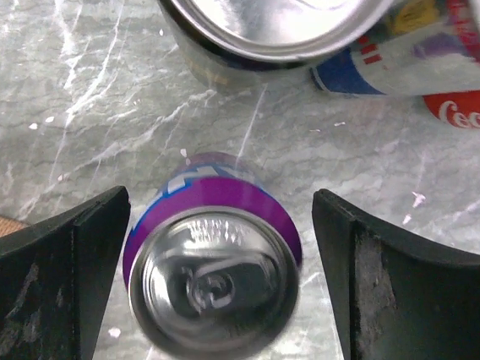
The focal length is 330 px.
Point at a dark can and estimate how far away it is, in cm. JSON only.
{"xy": [275, 5], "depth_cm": 6.7}
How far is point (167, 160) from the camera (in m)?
0.21
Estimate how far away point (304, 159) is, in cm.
22.0
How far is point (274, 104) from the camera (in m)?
0.21
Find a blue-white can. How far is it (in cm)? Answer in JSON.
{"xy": [396, 56], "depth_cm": 11.9}
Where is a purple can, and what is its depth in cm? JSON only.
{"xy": [215, 267], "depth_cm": 10.2}
